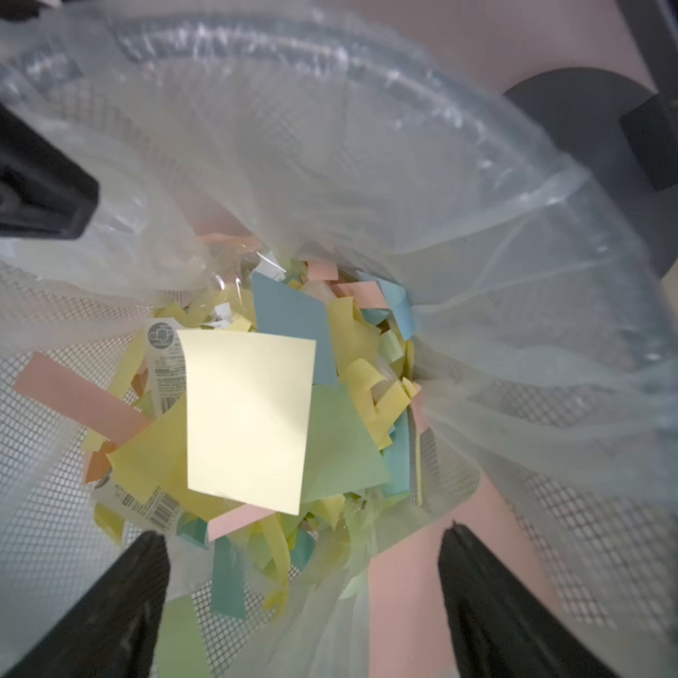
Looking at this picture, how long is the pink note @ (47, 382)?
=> 5.6 cm
